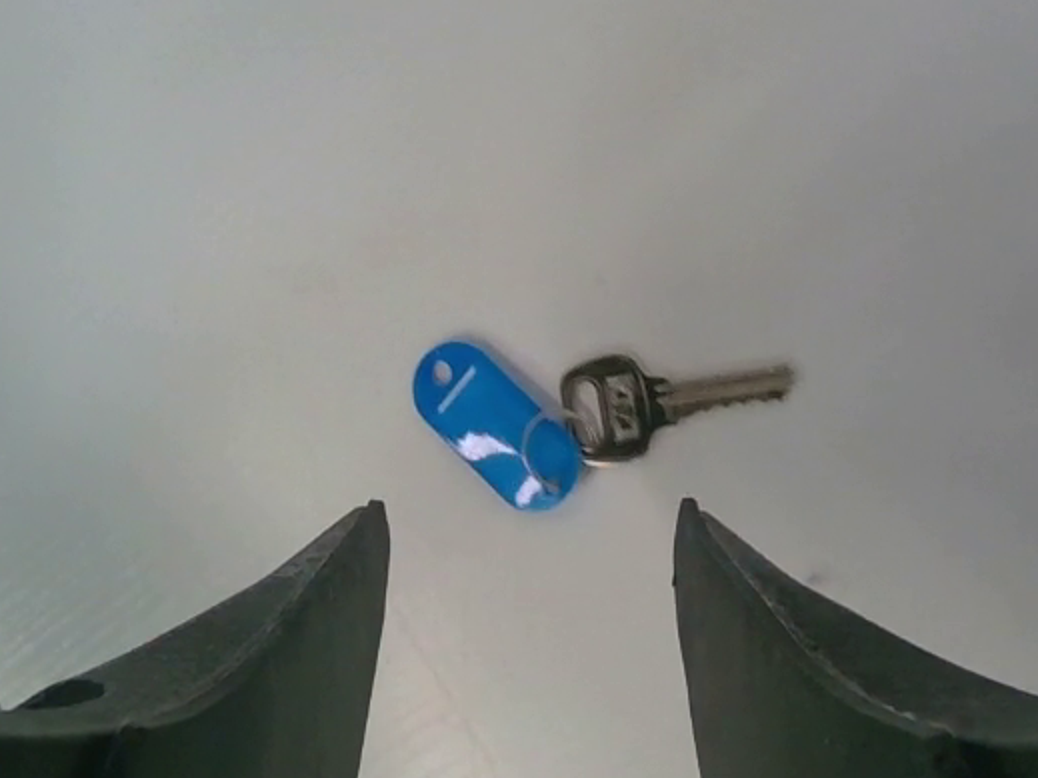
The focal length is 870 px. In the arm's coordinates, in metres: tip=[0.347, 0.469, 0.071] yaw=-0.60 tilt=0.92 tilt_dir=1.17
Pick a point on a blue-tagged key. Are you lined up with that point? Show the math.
Blue-tagged key: at (515, 443)
Spot straight below the gripper: (590, 501)
Gap right in the image ≈ -0.017 m
Gap up in the image ≈ 0.014 m
Image right, in the arm's axes = (cos(yaw), sin(yaw)) = (cos(-0.60), sin(-0.60)) = (0.825, -0.565)
Image up, in the arm's axes = (-sin(yaw), cos(yaw)) = (0.565, 0.825)
Move = gap right · image right + gap up · image up = -0.017 · (0.825, -0.565) + 0.014 · (0.565, 0.825) = (-0.006, 0.021) m
Goal = tip + move = (0.347, 0.469) + (-0.006, 0.021) = (0.341, 0.490) m
Distance to move = √((-0.006)² + 0.021²) = 0.022 m
Lined up (within 0.02 m)? 0.022 ≥ 0.02, so no
